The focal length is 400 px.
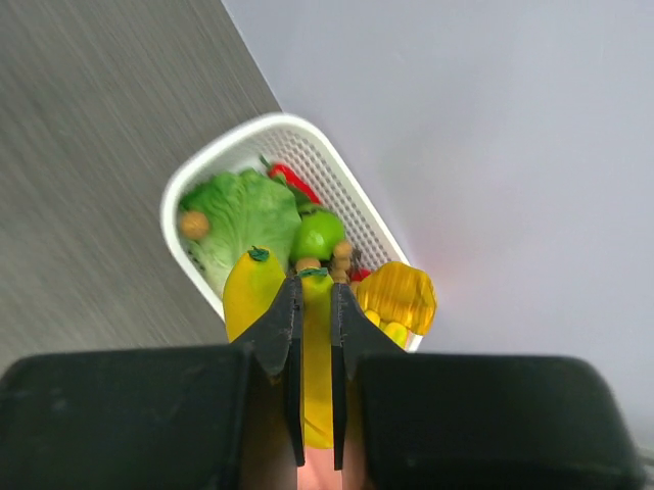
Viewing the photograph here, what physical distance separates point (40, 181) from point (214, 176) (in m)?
0.168

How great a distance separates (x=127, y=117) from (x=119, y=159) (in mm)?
51

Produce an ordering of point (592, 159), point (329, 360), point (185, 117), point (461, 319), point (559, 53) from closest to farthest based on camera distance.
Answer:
point (329, 360)
point (559, 53)
point (592, 159)
point (185, 117)
point (461, 319)

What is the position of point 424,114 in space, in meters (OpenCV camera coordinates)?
(0.101, -0.137, 0.421)

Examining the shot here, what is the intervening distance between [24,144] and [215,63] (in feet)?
0.800

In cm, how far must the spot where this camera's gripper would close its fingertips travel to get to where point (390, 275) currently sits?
13.1

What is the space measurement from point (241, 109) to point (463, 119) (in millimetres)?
293

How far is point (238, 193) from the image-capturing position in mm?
418

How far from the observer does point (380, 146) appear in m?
0.485

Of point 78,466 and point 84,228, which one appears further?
point 84,228

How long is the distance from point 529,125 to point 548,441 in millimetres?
382

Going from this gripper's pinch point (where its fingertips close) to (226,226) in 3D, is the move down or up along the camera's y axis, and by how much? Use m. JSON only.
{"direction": "up", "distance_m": 0.037}

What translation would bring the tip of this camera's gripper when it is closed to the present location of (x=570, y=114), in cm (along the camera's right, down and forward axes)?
(20.4, -12.6, 17.9)

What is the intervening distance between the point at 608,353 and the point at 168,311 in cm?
47.8

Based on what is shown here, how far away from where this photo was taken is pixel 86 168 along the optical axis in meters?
0.419

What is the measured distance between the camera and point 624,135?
31.1cm

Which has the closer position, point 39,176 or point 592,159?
point 592,159

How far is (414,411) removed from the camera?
0.115 ft

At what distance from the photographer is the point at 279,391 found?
0.068 m

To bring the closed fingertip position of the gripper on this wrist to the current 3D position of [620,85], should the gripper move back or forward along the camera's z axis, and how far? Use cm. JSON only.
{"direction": "forward", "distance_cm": 14.7}

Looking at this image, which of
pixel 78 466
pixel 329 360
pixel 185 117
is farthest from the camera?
pixel 185 117

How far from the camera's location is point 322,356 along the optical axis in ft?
0.432

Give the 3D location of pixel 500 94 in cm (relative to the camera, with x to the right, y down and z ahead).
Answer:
(15.5, -13.6, 35.8)

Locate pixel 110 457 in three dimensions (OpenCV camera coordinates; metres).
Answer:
(-0.016, 0.016, 0.030)

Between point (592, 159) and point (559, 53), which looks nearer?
point (559, 53)

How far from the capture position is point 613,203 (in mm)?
341

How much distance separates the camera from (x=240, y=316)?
159mm
